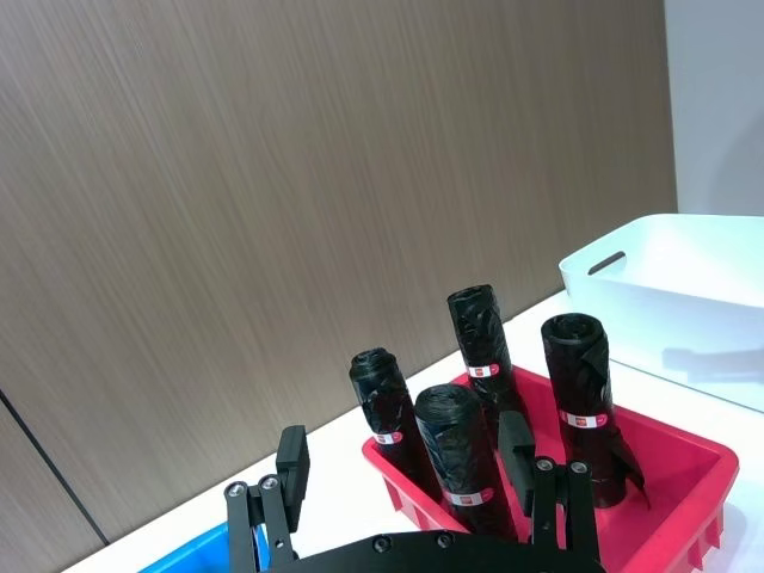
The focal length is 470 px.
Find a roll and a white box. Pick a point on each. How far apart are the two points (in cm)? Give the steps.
Roll: at (574, 337), depth ≈ 32.7 cm
White box: at (688, 325), depth ≈ 43.1 cm
Gap in the image plane ≈ 14.8 cm
Depth gap = 43.1 - 32.7 = 10.4 cm
Distance = √(gap in the image plane² + depth gap²) = √(14.8² + 10.4²) = 18.1 cm
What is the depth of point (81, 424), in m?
0.47
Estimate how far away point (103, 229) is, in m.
0.46
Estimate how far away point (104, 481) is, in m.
0.49
